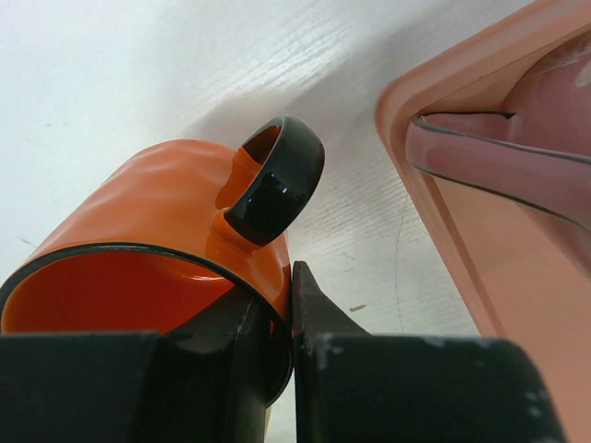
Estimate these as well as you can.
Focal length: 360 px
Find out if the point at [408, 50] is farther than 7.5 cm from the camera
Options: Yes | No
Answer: Yes
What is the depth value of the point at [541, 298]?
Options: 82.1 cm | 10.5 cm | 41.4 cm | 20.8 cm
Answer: 20.8 cm
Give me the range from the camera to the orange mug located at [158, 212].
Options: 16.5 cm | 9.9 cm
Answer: 9.9 cm
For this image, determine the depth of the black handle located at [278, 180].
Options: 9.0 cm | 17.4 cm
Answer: 9.0 cm
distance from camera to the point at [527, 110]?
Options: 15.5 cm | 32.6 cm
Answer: 15.5 cm
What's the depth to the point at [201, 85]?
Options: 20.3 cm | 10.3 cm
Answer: 20.3 cm
